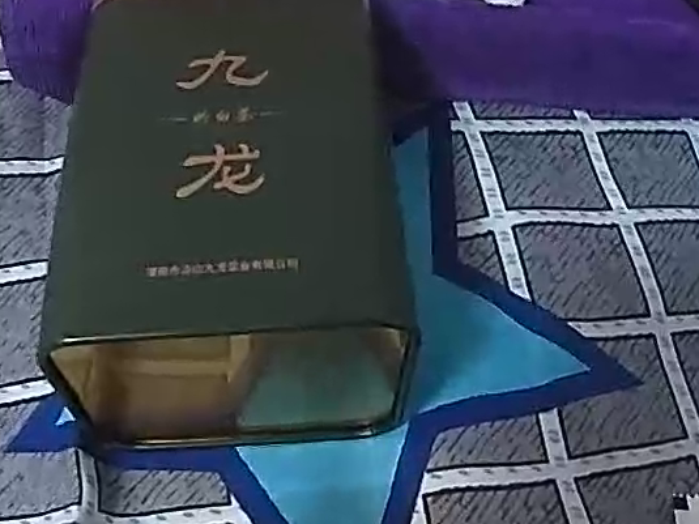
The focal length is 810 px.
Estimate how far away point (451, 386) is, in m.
0.216
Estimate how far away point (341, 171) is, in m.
0.173
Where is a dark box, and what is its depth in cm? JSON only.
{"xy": [230, 293], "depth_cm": 15.9}
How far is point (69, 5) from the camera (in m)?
0.210
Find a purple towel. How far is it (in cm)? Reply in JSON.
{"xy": [608, 39], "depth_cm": 23.8}
